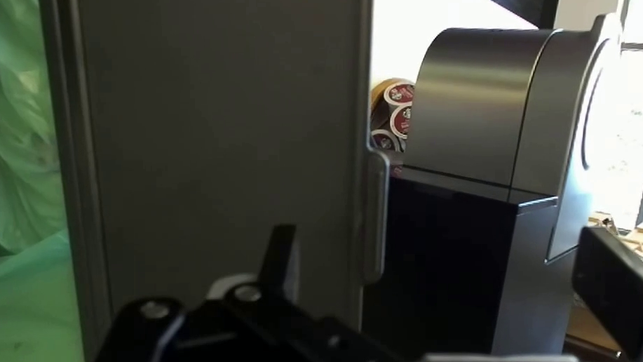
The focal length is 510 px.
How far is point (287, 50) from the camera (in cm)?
16.3
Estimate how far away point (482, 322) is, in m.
0.30
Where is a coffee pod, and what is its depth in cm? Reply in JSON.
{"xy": [396, 118], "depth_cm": 64.9}
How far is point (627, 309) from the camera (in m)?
0.13
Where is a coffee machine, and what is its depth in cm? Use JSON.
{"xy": [449, 218], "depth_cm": 31.2}
